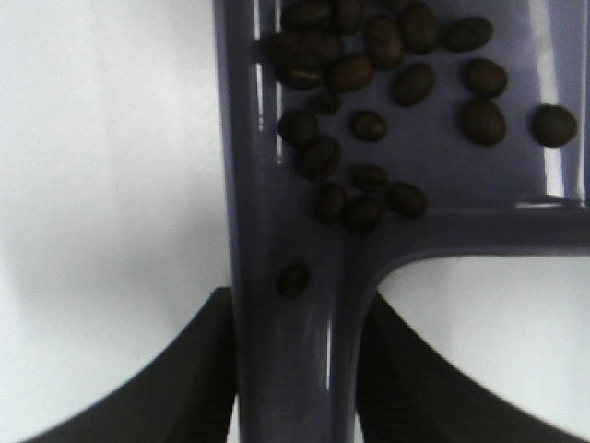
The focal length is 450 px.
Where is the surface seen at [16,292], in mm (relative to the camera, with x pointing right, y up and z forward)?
(-75, -24, 124)

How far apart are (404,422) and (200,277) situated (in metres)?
0.066

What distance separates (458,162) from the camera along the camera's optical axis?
114mm

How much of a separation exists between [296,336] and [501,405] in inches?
2.37

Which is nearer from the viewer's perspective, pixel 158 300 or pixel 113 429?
pixel 113 429

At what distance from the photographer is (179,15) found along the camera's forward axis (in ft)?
0.338

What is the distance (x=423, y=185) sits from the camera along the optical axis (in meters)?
0.115

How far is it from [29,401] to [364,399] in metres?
0.099

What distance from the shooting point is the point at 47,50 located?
0.341 ft

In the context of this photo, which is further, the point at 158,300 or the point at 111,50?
the point at 158,300

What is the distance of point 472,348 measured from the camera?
13.1cm

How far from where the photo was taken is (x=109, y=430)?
0.061 m

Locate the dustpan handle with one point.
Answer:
(293, 370)

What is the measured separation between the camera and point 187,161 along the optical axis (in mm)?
113

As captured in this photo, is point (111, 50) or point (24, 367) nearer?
point (111, 50)

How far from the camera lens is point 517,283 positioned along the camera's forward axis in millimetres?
124

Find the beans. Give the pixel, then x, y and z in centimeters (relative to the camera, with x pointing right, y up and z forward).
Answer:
(351, 74), at (1.3, 2.9, 10.3)

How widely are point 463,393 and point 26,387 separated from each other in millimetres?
123

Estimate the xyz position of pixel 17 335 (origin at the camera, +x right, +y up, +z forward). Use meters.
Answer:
(-0.077, -0.037, 0.128)
